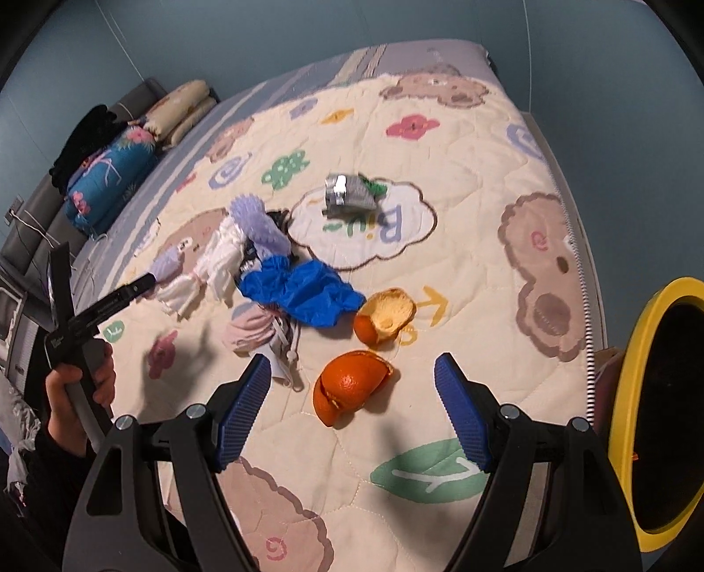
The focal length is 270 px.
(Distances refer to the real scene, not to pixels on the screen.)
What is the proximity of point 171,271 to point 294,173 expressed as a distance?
274mm

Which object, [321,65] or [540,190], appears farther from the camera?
[321,65]

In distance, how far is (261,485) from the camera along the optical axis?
7.14 inches

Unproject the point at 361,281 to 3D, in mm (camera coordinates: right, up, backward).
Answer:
(8, 4, -270)

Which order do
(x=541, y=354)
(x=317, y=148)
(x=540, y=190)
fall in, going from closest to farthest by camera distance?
(x=541, y=354), (x=540, y=190), (x=317, y=148)

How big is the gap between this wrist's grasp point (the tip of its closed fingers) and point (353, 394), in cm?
6.7

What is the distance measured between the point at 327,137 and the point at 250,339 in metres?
0.370

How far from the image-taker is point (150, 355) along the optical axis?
31.9cm

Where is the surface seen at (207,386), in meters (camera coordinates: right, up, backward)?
(-0.167, -0.116, -0.262)

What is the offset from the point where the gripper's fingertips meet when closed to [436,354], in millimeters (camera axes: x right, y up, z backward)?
(65, -19, -75)

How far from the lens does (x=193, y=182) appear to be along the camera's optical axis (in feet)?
1.915

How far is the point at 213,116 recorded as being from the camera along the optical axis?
1234mm

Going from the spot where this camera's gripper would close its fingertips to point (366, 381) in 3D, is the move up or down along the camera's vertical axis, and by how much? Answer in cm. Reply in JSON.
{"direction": "down", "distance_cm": 3.2}

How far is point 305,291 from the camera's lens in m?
0.238

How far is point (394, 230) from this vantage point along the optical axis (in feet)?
0.932

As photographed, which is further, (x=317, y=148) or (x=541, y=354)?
(x=317, y=148)

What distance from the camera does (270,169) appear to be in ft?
1.467

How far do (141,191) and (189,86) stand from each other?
0.933 metres

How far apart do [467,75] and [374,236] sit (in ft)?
2.117

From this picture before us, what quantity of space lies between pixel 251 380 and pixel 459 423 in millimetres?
82

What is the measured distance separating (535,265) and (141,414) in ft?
1.691

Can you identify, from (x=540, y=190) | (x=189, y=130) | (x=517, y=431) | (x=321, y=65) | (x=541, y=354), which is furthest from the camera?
(x=189, y=130)

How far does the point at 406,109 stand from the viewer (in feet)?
1.311

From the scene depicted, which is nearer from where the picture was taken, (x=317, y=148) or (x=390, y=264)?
(x=390, y=264)

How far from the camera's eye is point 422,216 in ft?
0.914

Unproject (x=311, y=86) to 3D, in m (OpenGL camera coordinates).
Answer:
(-0.168, 0.797, -0.860)

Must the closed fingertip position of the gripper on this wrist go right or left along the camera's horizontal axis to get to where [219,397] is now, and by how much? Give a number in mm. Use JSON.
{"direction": "left", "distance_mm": 50}
